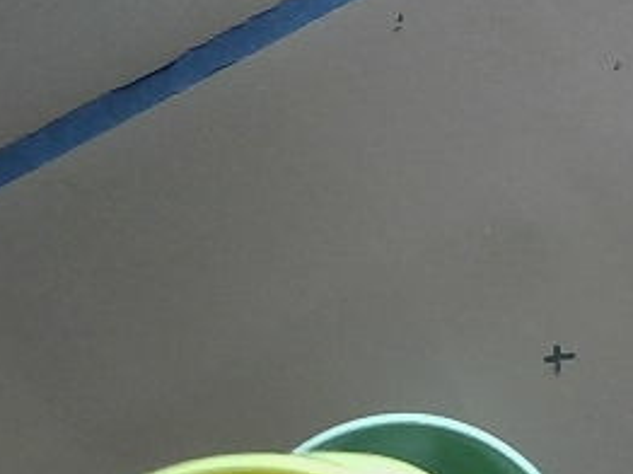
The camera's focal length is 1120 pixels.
The depth of the surface at column 90, row 424 is 0.32 metres.
In camera coordinates, the surface at column 204, row 49 has a depth of 0.33 metres.
From the surface at column 90, row 424 to the surface at column 626, row 330 it is 0.15 metres.
